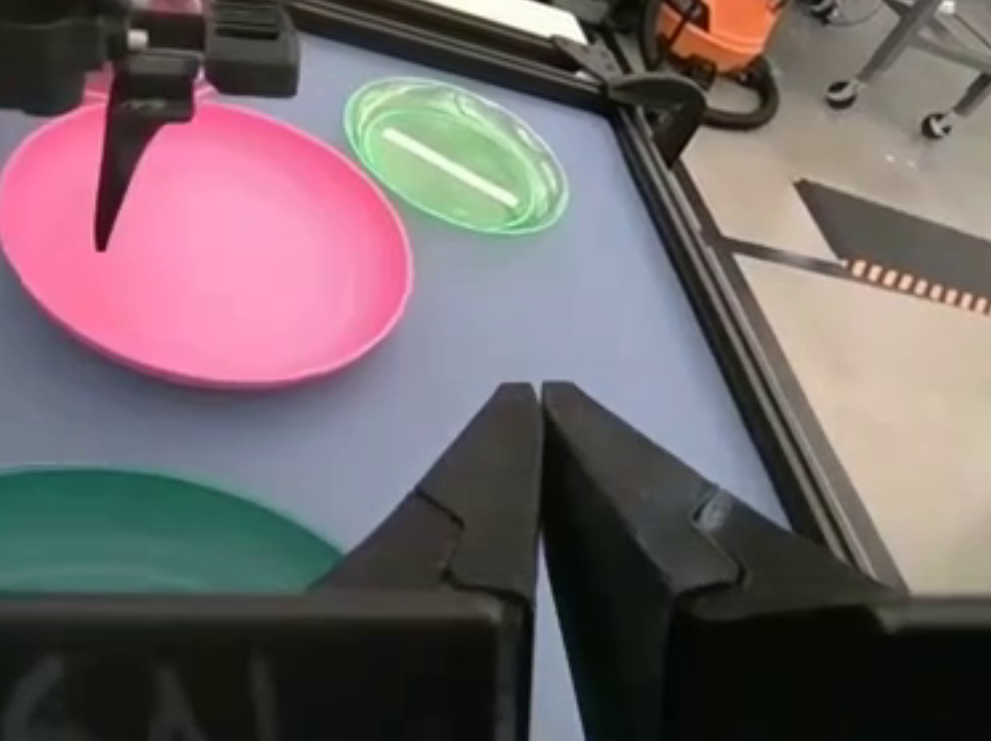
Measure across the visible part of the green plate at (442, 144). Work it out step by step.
True span ~ 15.4 cm
Edges: (349, 102), (562, 209)
Span in the image = sqrt((562 - 349)**2 + (209 - 102)**2) = 238 px
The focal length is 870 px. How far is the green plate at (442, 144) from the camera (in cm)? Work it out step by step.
Distance = focal length * true span / span in the image = 870 * 15.4 / 238 = 56.3 cm
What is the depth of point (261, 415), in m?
0.37
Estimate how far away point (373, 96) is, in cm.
56.9
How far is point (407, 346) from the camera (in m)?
0.43
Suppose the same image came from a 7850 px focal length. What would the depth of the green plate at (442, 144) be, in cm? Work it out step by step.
Distance = focal length * true span / span in the image = 7850 * 15.4 / 238 = 507.9 cm
